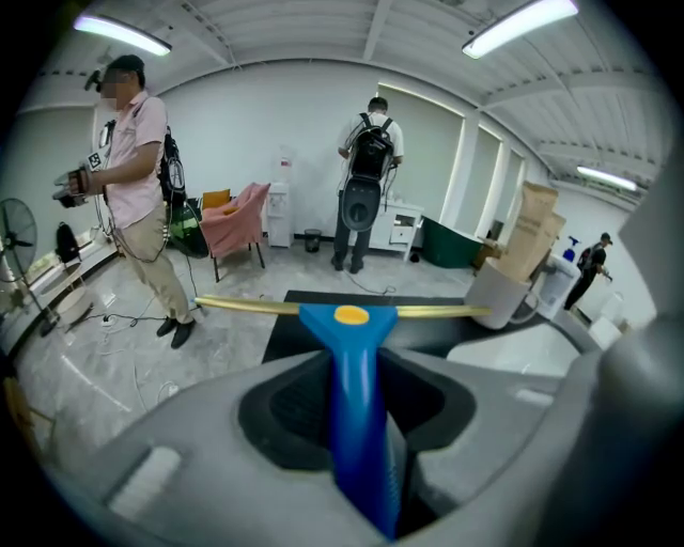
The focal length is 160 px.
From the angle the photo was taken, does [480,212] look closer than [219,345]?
No

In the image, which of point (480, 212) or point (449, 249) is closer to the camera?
point (449, 249)

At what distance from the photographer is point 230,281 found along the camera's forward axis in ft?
4.215

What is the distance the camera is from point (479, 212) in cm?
247.6

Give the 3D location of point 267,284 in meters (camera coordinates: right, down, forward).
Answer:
(-0.714, 0.115, 1.345)

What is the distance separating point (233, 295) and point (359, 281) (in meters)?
1.152

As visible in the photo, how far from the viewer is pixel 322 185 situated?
2022 millimetres

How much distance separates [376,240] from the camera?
6.641 ft

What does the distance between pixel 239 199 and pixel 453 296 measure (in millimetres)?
2614

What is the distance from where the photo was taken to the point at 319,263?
182.2 centimetres

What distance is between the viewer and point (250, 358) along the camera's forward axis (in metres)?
0.752

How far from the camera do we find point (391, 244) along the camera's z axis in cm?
206.8

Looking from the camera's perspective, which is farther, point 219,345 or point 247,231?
point 247,231

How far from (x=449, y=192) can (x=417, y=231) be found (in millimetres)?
964

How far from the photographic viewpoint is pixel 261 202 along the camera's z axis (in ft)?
4.452

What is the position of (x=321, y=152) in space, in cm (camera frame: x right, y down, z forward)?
(-35.1, -156.3, 180.9)

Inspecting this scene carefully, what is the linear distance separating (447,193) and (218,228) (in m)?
3.153
